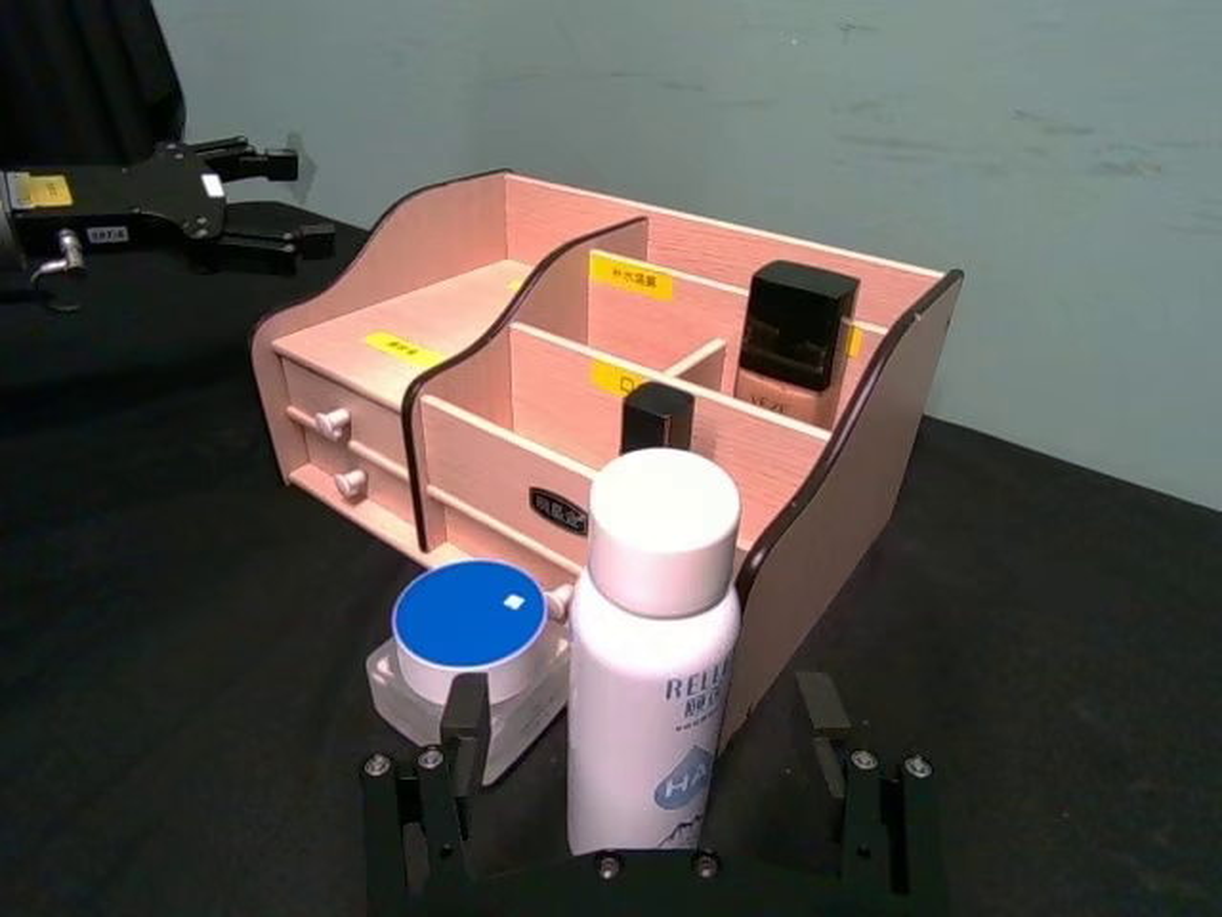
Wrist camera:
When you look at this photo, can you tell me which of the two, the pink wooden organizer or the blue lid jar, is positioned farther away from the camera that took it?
the pink wooden organizer

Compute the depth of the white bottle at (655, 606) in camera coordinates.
approximately 0.171 meters

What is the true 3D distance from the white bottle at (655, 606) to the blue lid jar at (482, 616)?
approximately 0.107 meters

